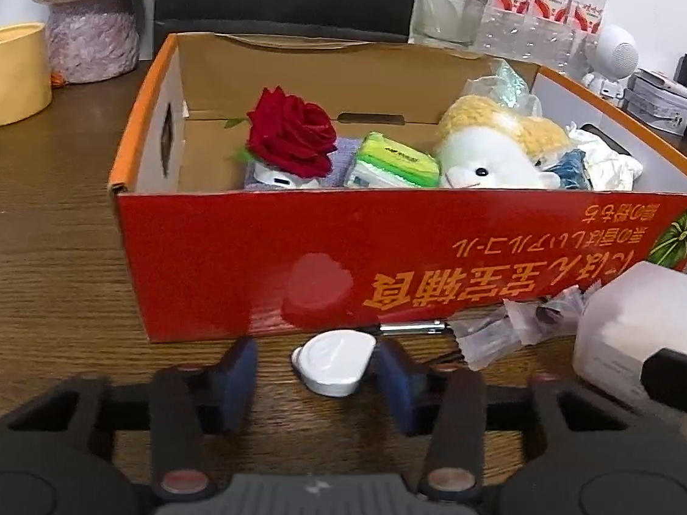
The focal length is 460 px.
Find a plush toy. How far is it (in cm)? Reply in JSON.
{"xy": [493, 151], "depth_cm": 23.5}
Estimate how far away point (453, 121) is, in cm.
27.1
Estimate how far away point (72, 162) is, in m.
0.283
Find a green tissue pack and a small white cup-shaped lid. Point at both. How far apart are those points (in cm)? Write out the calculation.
Green tissue pack: at (395, 169), depth ≈ 23.7 cm
Small white cup-shaped lid: at (334, 362), depth ≈ 16.0 cm
Offset across the image ≈ 8.8 cm
Depth offset = 23.7 − 16.0 = 7.7 cm
Total distance = √(offset across the image² + depth offset²) = √(8.8² + 7.7²) = 11.7 cm
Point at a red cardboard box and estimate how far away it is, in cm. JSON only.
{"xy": [261, 243], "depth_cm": 14.6}
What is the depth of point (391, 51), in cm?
34.0
